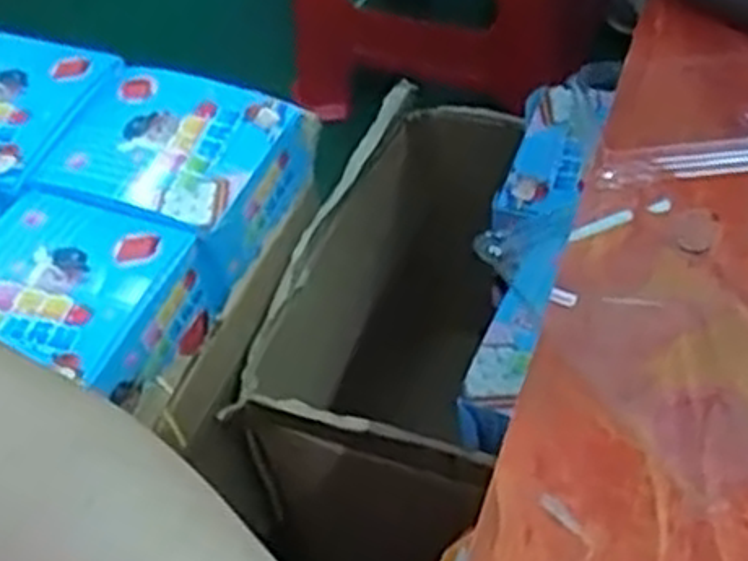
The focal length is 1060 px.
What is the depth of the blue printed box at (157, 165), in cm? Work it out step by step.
Edges: (88, 98), (287, 214)
Physical size ≈ 18.7 cm
Apparent size = √((287 - 88)² + (214 - 98)²) = 230 px
Depth = focal length · physical size / apparent size = 1060 · 18.7 / 230 = 86.2 cm
